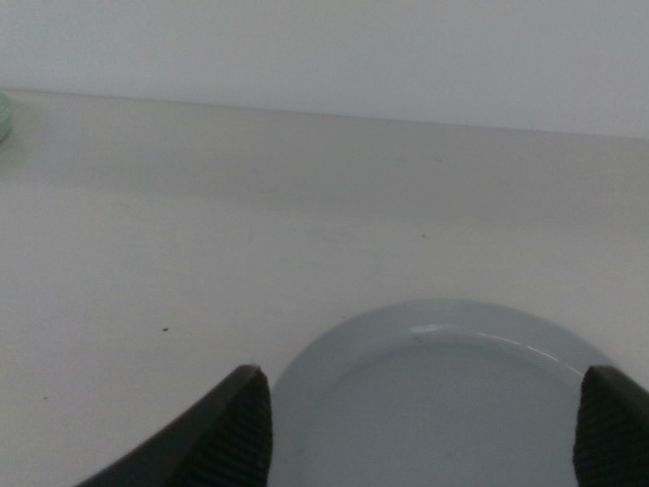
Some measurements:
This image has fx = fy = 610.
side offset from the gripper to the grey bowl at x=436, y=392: Right: 1.5 cm.
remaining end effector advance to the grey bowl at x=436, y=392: 16.4 cm.
